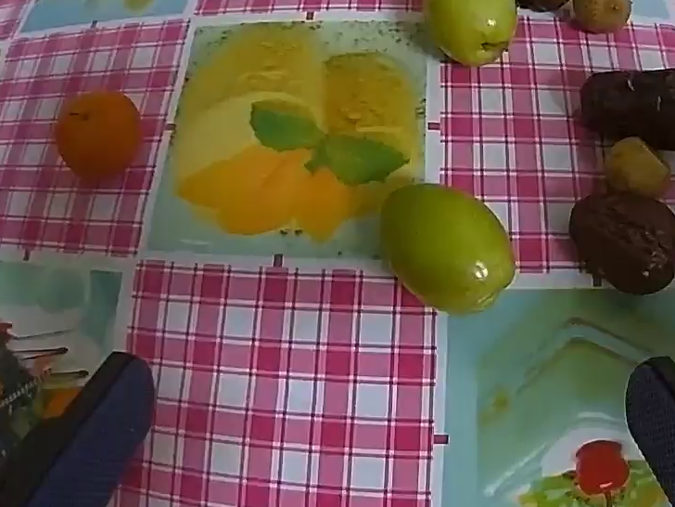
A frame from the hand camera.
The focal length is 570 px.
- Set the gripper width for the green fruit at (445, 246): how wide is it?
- 2.0 in
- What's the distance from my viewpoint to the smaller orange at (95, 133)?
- 8.3 in
